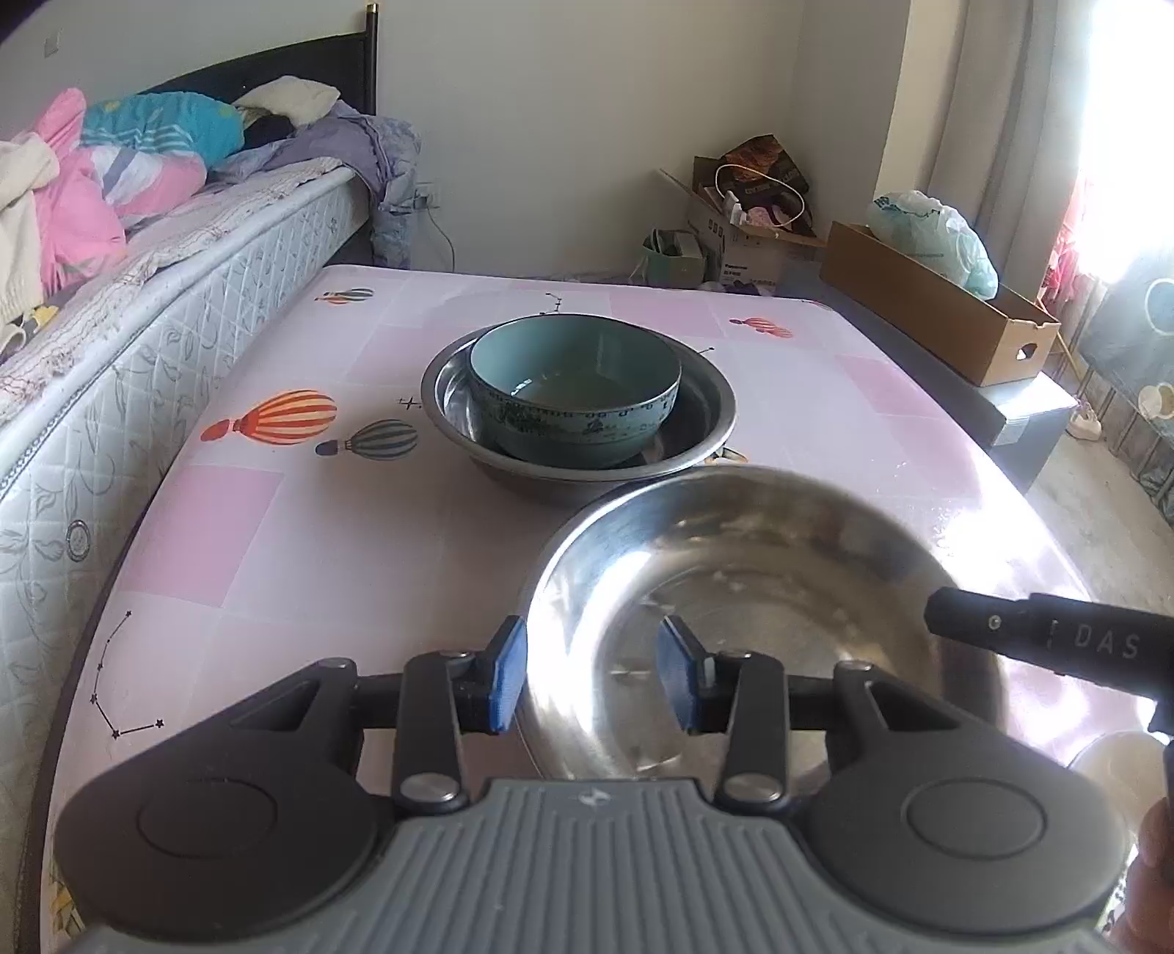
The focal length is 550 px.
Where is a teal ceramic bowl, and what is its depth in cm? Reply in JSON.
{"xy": [580, 392], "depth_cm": 32.6}
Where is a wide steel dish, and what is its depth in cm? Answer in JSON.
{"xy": [780, 564], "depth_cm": 24.9}
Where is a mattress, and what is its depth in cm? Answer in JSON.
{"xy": [161, 369], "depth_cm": 53.7}
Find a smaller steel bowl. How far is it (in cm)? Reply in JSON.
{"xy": [698, 425], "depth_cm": 28.8}
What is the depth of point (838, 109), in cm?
113.6
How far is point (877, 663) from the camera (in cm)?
21.4
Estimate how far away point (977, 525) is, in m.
0.305
